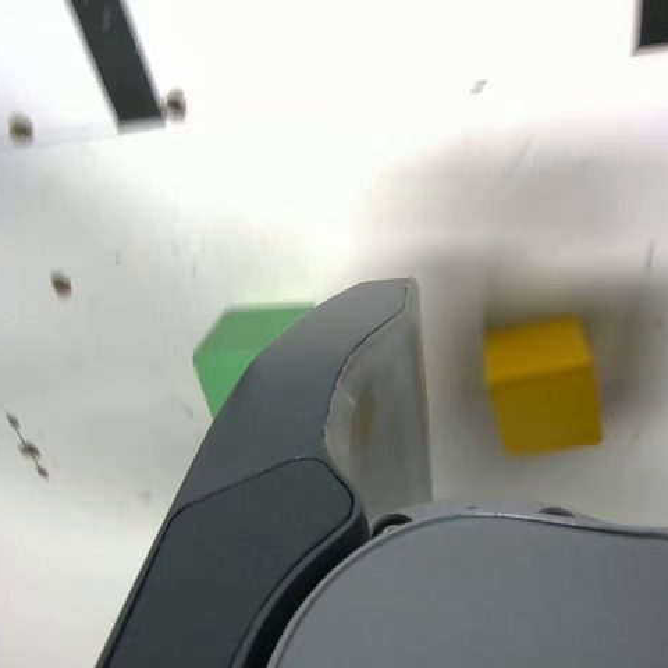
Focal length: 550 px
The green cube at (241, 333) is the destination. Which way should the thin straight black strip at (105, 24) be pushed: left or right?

right

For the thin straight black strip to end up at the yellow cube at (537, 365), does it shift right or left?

right

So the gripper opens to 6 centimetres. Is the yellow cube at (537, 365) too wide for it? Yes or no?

no

